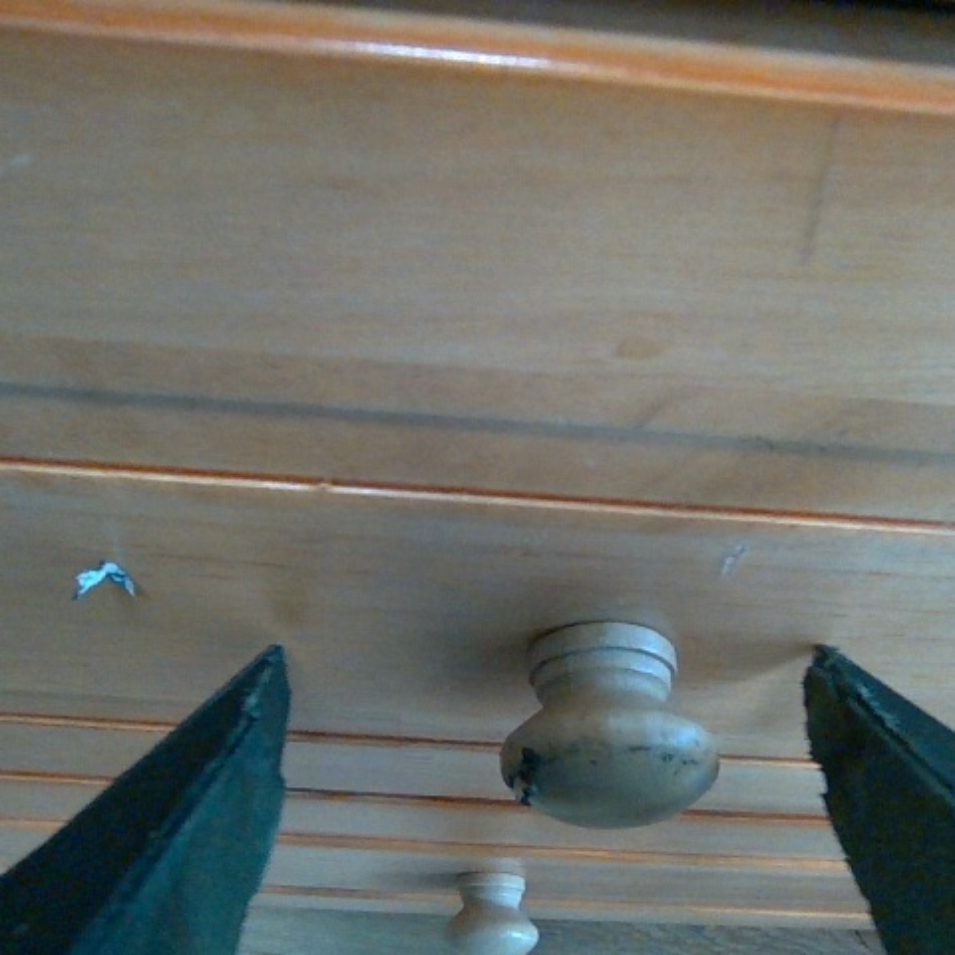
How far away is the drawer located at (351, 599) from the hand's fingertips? 2.5 centimetres.
